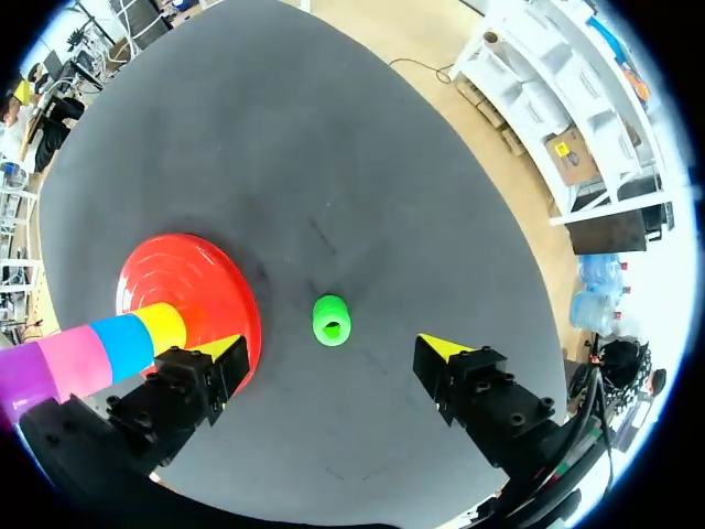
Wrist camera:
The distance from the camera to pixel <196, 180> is 18.8 cm.
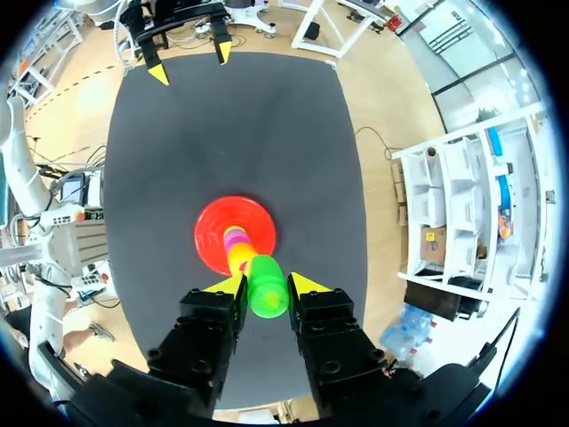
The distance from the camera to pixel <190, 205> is 37.4 cm.
